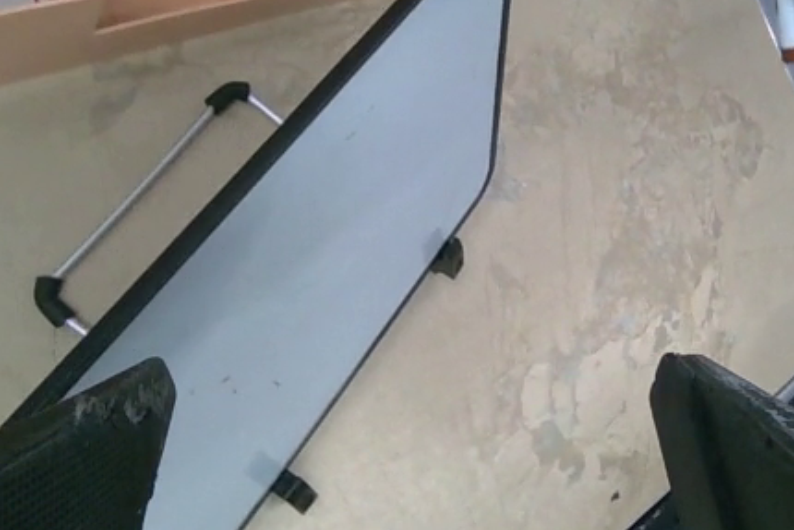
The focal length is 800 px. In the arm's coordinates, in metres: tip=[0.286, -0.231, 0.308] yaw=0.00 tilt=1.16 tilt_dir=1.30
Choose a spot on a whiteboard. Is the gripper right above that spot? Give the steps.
Whiteboard: pixel (270, 296)
Spot straight below the gripper: (136, 411)
Gap right in the image ≈ 0.017 m
Gap up in the image ≈ 0.039 m
Image right, in the arm's axes = (cos(yaw), sin(yaw)) = (cos(0.00), sin(0.00)) = (1.000, 0.000)
Image up, in the arm's axes = (-sin(yaw), cos(yaw)) = (0.000, 1.000)
Move = gap right × image right + gap up × image up = 0.017 × (1.000, 0.000) + 0.039 × (0.000, 1.000) = (0.017, 0.039) m
Goal = tip + move = (0.286, -0.231) + (0.017, 0.039) = (0.303, -0.192) m
Distance to move = √(0.017² + 0.039²) = 0.043 m
Lined up (within 0.02 m)? 0.043 ≥ 0.02, so no
